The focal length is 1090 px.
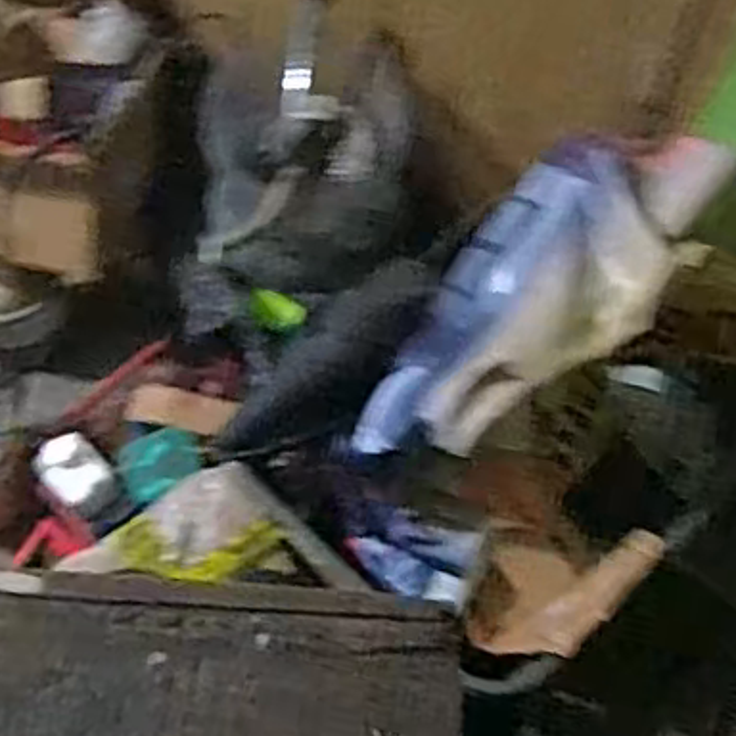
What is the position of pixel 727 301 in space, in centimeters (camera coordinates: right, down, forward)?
(39.1, -7.2, 120.9)

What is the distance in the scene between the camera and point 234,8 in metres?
1.46

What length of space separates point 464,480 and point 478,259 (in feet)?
0.78

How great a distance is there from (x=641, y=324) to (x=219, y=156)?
55.1 cm

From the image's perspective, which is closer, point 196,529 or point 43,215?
point 196,529

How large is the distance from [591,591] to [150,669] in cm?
61.0

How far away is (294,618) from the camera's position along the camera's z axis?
640 millimetres

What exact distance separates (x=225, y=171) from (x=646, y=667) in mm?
750

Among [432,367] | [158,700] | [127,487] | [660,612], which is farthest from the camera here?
[127,487]

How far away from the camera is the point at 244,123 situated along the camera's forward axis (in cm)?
129.9

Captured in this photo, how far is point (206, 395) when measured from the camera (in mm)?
1573

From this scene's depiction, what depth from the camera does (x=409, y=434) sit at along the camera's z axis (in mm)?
1086

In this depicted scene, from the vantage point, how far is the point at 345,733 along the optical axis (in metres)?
0.61

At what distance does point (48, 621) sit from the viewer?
2.060ft

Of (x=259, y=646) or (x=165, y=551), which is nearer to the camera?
(x=259, y=646)

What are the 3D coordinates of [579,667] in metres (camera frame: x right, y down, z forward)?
(0.235, 0.334, 1.234)

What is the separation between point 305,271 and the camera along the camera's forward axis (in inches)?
52.92

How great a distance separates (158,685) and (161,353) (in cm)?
96.3

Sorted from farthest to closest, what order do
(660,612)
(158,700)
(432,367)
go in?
(660,612), (432,367), (158,700)

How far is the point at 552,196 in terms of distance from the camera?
3.633 feet

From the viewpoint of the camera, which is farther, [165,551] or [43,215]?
[43,215]

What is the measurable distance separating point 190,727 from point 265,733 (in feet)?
0.14

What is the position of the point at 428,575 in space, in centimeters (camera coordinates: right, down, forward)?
(6.6, 22.8, 120.6)
